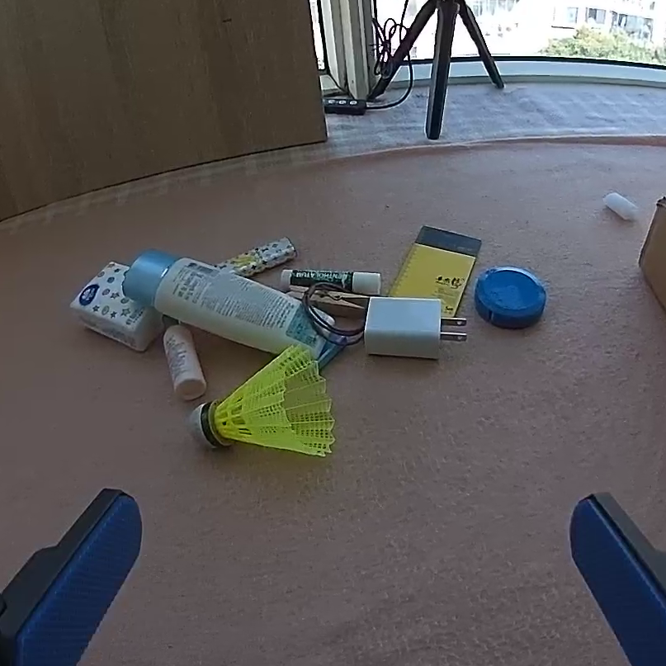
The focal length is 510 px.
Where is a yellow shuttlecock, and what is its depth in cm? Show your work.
Location: (277, 411)
Edge pixels: (212, 401), (331, 401)
Span in the image = 331 - 212 = 119 px
Actual span ~ 6.8 cm
Depth = focal length * actual span / span in the image = 510 * 6.8 / 119 = 29.1 cm
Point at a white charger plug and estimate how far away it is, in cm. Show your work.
Location: (404, 328)
Edge pixels: (413, 357), (416, 298)
Span in the image = sqrt((416 - 413)**2 + (357 - 298)**2) = 59 px
Actual span ~ 3.7 cm
Depth = focal length * actual span / span in the image = 510 * 3.7 / 59 = 32.0 cm
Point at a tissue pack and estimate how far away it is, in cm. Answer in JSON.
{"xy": [107, 304], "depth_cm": 33.5}
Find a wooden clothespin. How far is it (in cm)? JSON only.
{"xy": [340, 299], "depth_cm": 34.2}
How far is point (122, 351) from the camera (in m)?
0.341
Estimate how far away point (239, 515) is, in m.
0.259
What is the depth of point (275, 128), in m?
0.494
